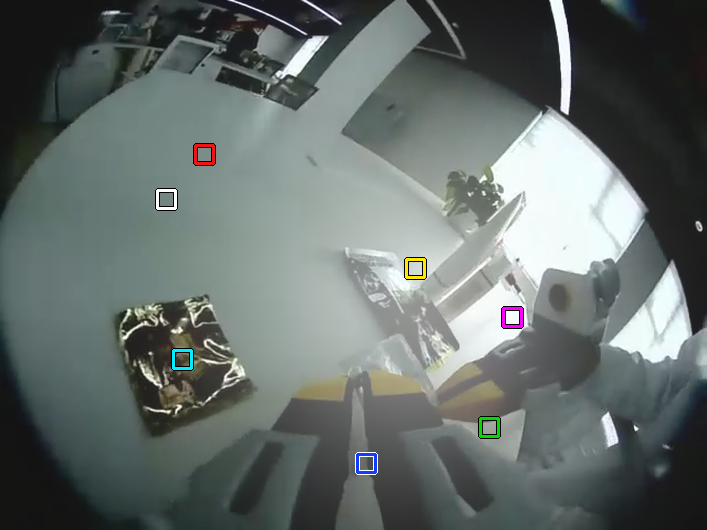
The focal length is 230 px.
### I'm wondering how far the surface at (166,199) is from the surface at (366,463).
A string stretched from the surface at (366,463) to the surface at (166,199) would measure 23.9 cm.

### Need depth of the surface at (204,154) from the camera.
The distance from the camera to the surface at (204,154) is 21.0 cm.

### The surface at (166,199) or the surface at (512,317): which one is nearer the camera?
Between the surface at (166,199) and the surface at (512,317), the lens is nearest to the surface at (166,199).

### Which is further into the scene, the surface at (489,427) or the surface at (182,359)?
When the surface at (489,427) and the surface at (182,359) are compared by camera distance, the farther is the surface at (489,427).

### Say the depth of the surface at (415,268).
Judging by eye, the surface at (415,268) is 34.9 cm from the camera.

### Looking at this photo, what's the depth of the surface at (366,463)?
The range from the camera to the surface at (366,463) is 10.1 cm.

